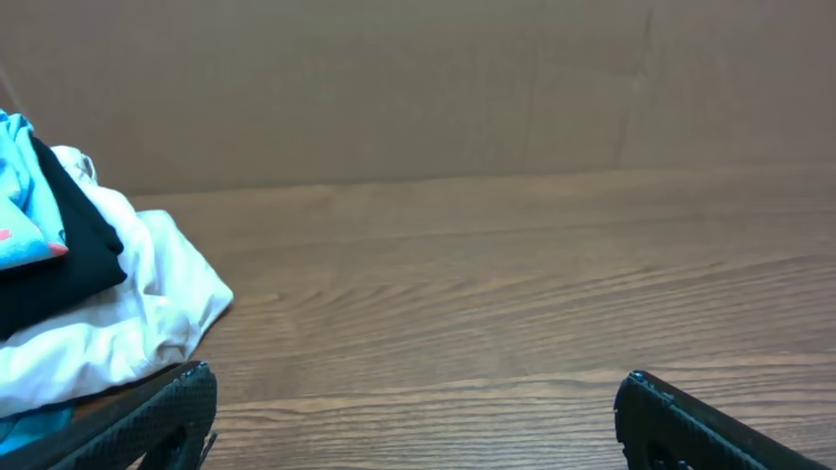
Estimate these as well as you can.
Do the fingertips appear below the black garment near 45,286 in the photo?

Yes

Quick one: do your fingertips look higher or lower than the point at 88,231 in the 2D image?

Lower

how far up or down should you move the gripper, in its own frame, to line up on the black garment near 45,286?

67 millimeters down

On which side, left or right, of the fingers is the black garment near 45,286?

Left

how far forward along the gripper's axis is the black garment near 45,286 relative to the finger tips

143 millimeters

